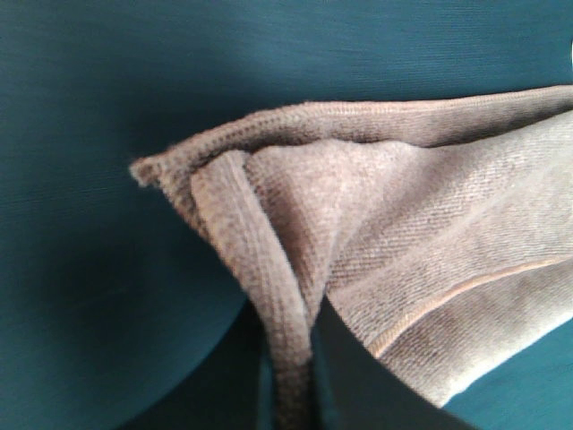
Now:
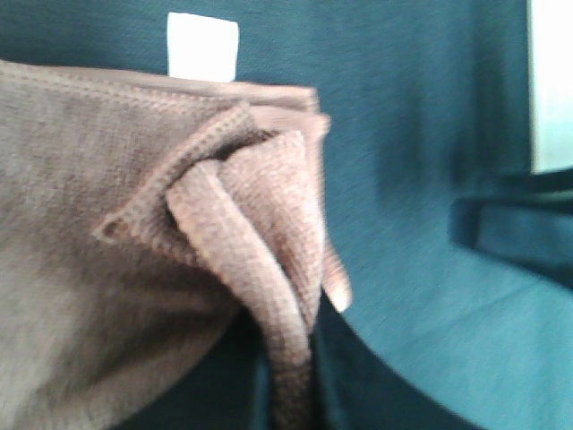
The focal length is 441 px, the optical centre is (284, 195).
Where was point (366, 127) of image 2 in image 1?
out of view
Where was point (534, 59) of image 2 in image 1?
out of view
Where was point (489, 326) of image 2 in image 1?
out of view
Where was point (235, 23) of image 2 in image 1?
out of view
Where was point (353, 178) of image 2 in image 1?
out of view
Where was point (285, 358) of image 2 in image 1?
moved
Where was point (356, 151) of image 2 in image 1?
out of view
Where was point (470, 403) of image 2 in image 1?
out of view
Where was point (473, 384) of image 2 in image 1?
out of view
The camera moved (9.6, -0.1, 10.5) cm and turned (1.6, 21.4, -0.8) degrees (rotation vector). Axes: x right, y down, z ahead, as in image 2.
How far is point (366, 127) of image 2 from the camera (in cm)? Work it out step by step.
Match in image 1: out of view, so can't triangulate
Depth ≈ 25.8 cm
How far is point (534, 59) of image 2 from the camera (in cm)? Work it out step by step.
Match in image 1: out of view, so can't triangulate
Depth ≈ 37.6 cm
